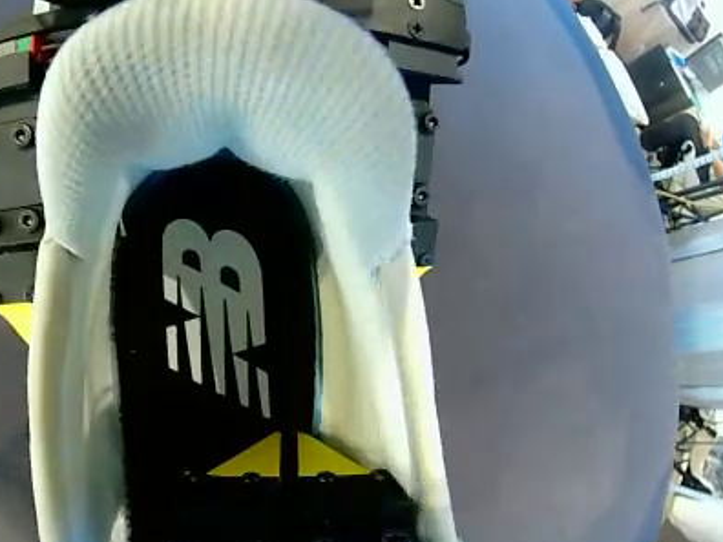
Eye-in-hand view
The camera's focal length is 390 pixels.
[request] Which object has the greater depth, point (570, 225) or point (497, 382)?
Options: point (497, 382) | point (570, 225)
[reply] point (570, 225)
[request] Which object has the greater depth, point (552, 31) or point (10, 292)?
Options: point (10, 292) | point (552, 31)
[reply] point (552, 31)
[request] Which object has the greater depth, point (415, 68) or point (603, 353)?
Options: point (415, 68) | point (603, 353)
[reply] point (603, 353)
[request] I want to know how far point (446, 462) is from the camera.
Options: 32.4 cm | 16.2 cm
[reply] 16.2 cm
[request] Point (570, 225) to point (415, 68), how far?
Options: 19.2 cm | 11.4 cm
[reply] 19.2 cm
